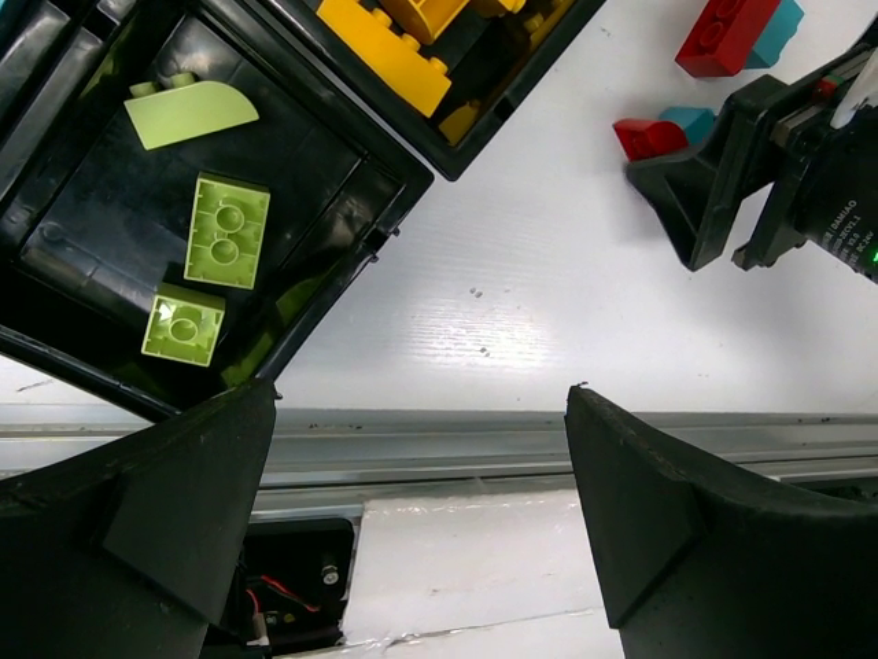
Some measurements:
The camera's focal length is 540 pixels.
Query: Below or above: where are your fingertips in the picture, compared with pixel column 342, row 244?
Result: Below
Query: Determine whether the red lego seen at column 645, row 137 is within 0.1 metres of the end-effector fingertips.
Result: No
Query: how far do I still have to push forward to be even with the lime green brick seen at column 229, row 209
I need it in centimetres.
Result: 11.8 centimetres
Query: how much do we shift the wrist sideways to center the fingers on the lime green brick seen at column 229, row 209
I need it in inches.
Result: 3.6 inches left
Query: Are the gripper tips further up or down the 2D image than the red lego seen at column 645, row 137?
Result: Down
